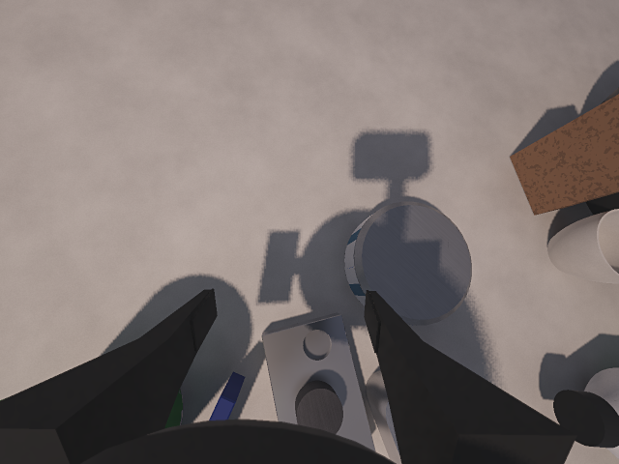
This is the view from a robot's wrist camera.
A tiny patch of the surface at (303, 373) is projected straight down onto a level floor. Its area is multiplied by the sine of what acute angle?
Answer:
90°
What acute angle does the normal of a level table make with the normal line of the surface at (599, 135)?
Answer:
90°
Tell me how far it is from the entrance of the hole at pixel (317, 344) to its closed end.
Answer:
0.5 centimeters
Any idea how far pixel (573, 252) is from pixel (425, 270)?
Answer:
12.8 centimeters
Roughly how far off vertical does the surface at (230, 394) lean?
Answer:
1°
